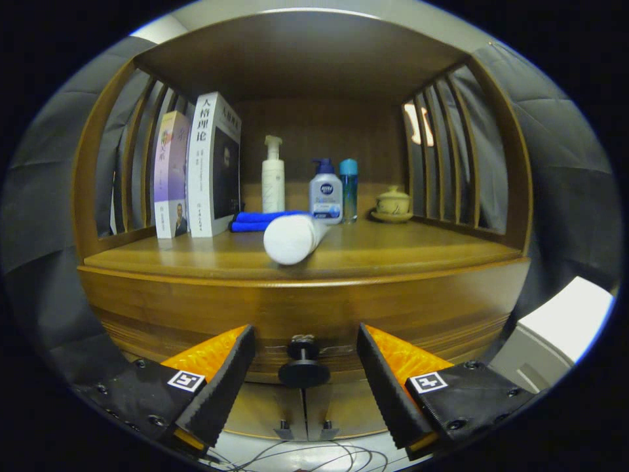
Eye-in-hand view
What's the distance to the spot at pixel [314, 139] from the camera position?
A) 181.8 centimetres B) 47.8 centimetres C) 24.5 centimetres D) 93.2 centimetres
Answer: B) 47.8 centimetres
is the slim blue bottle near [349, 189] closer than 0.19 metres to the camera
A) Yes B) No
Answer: B) No
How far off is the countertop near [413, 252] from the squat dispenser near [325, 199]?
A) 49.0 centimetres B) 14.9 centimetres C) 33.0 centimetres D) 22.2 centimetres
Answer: D) 22.2 centimetres
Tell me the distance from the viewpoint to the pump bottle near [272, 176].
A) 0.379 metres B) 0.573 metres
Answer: A) 0.379 metres
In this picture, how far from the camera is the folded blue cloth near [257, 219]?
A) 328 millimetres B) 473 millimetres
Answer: A) 328 millimetres
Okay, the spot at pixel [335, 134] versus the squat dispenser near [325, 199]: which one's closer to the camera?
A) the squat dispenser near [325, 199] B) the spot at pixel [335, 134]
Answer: A) the squat dispenser near [325, 199]
